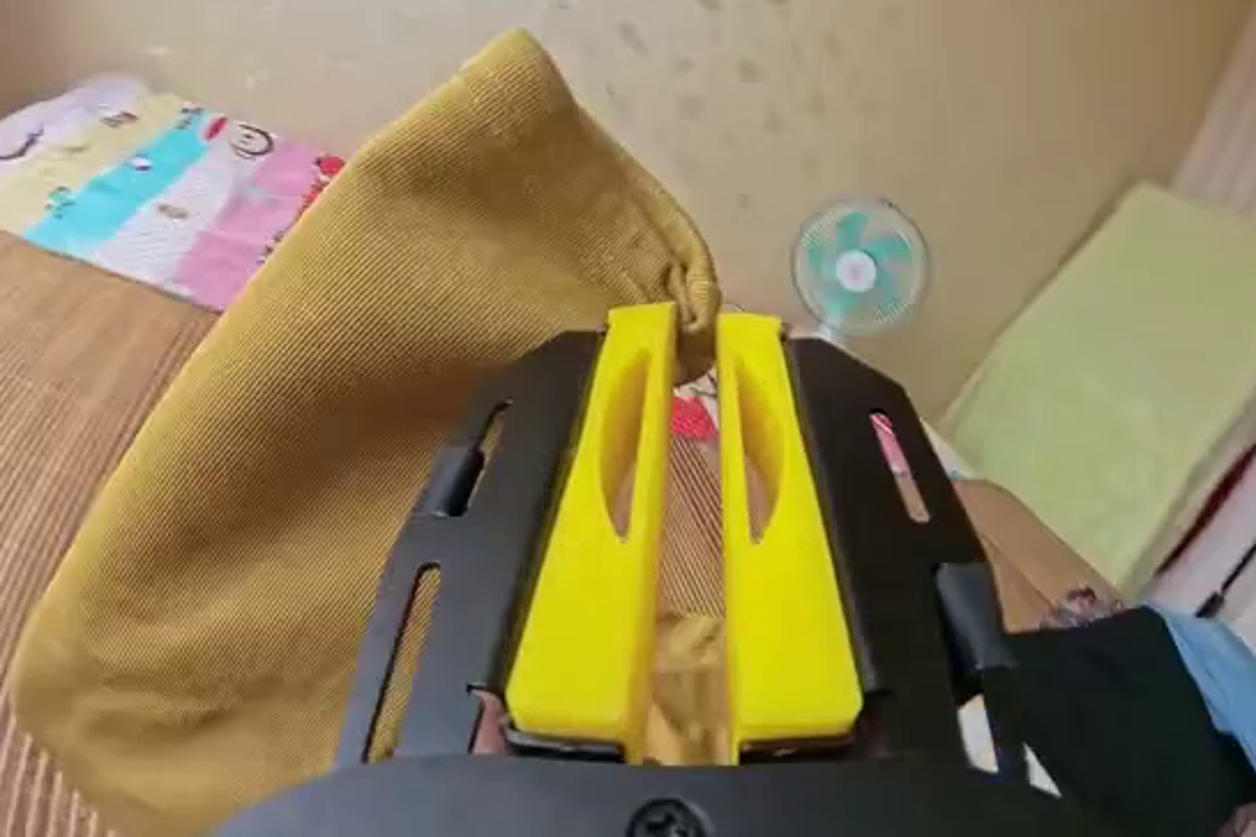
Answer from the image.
Assuming the axes x right, y forward, z up, what is the location of the small fan in centimeters relative to the camera?
Answer:
(40.7, 157.7, 12.8)
